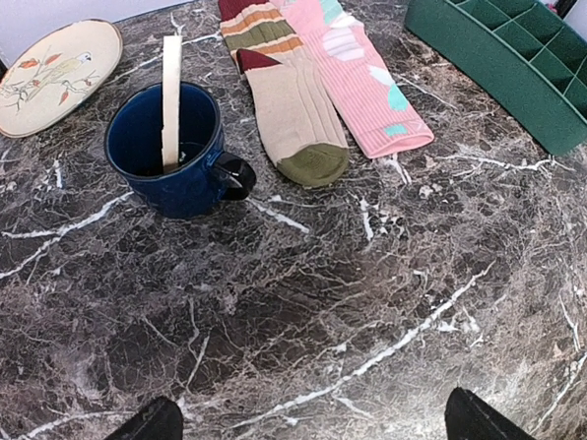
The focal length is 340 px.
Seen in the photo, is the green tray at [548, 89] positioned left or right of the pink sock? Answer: right
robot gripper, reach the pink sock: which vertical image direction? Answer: up
